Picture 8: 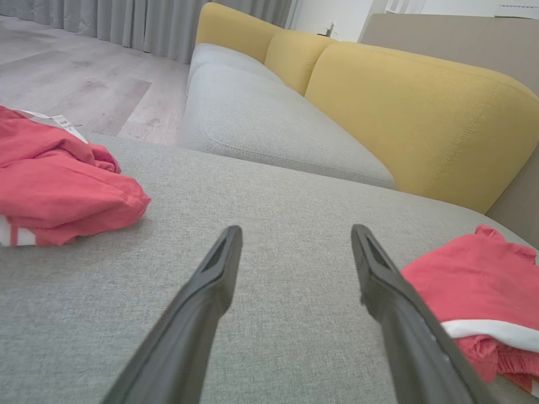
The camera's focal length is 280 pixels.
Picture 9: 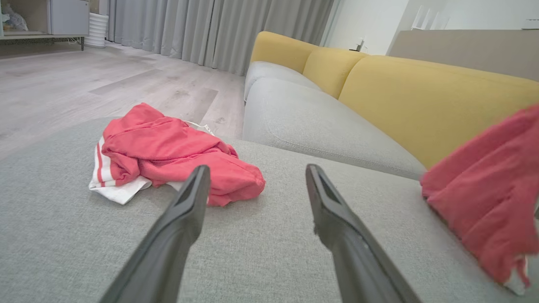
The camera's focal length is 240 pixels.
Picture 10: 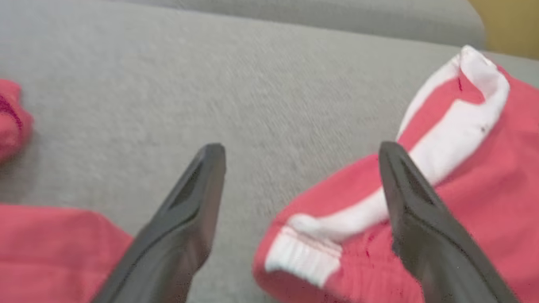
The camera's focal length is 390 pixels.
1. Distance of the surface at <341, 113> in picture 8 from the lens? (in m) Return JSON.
{"estimate_m": 1.191}
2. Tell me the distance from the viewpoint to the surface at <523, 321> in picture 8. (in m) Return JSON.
{"estimate_m": 0.203}
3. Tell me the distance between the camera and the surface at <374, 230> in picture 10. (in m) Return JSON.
{"estimate_m": 0.138}
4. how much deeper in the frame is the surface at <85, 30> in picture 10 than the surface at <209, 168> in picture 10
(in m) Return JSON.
{"estimate_m": 0.136}
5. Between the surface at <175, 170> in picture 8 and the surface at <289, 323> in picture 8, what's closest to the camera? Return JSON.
{"estimate": "surface at <289, 323> in picture 8"}
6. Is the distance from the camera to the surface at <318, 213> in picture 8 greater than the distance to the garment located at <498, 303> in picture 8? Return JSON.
{"estimate": true}
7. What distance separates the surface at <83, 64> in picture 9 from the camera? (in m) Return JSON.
{"estimate_m": 1.939}
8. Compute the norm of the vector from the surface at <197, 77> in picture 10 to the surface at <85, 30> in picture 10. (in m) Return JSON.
{"estimate_m": 0.074}
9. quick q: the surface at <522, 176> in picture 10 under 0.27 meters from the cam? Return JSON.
{"estimate": true}
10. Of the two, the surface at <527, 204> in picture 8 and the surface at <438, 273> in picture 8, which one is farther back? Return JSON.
{"estimate": "surface at <527, 204> in picture 8"}
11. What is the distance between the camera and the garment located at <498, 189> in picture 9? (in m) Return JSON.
{"estimate_m": 0.298}
